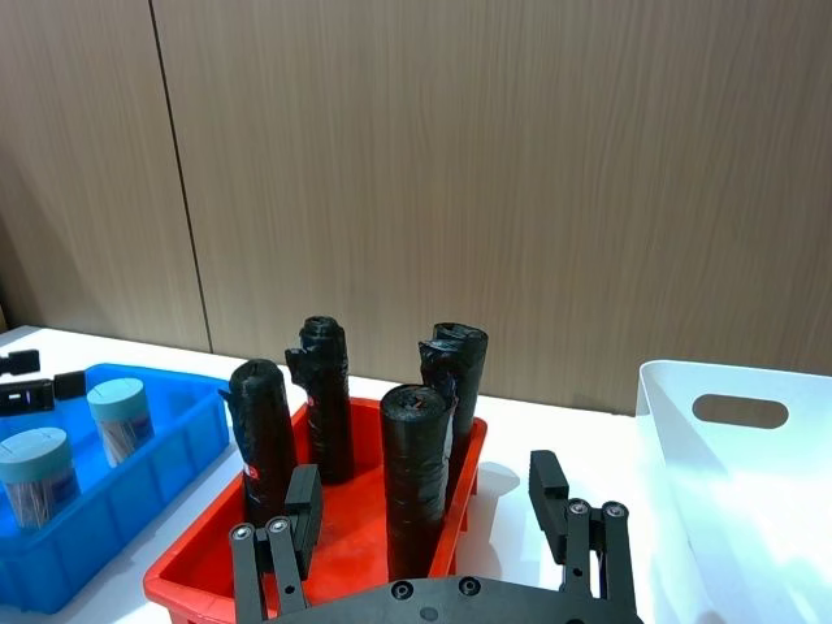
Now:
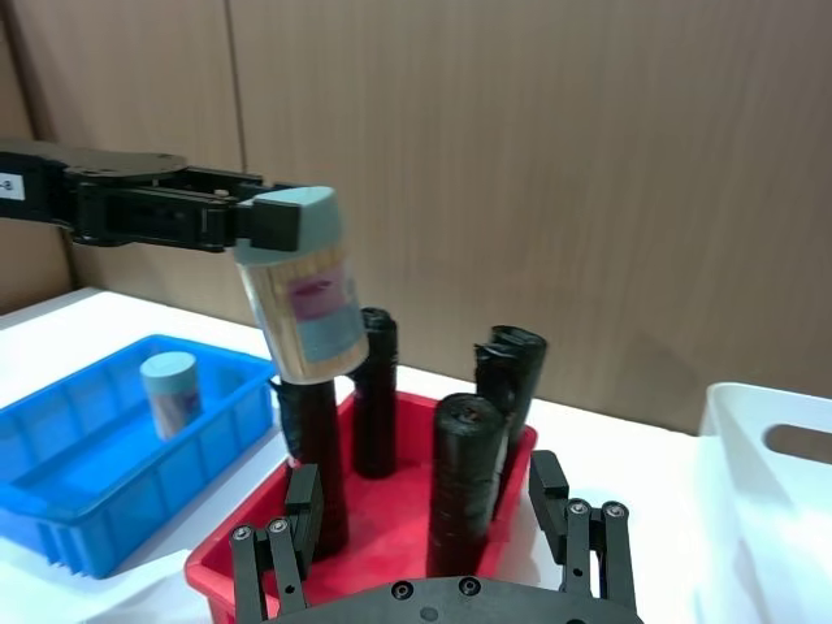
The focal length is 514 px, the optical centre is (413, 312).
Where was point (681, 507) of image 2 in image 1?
[627, 482]
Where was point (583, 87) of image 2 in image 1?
[503, 98]
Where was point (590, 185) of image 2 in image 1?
[519, 188]
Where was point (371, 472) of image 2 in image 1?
[329, 478]
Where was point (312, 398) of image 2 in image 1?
[264, 404]
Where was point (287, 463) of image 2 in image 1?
[244, 473]
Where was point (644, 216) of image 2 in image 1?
[570, 214]
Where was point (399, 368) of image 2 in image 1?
[349, 374]
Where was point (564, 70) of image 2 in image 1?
[485, 83]
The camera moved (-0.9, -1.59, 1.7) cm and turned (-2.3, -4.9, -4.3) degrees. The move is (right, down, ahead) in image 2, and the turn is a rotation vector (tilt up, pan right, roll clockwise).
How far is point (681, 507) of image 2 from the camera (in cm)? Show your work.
Same point in image 1: (627, 482)
Lens distortion: small
Without the rotation = (627, 482) rotated by (2.3, 4.9, 4.3) degrees = (664, 483)
Shift in y = 483 - 507 = -24 px
Pixels from centre = 483 - 312 = 171 px
Depth = (focal length × move down - pixels from centre × move ahead) / shift = (514 × (-1.59) - 171 × 1.7) / (-24) = (-817.26 - 290.7) / (-24) = -1107.96 / (-24) = 46.2 cm
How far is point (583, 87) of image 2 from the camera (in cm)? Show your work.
Same point in image 1: (503, 98)
Lens distortion: small
Without the rotation = (503, 98) rotated by (2.3, 4.9, 4.3) degrees = (568, 78)
Shift in x = 568 - 583 = -15 px
Pixels from centre = 568 - 413 = 155 px
Depth = (focal length × move right - pixels from centre × move ahead) / shift = (514 × (-0.9) - 155 × 1.7) / (-15) = (-462.6 - 263.5) / (-15) = -726.1 / (-15) = 48.4 cm
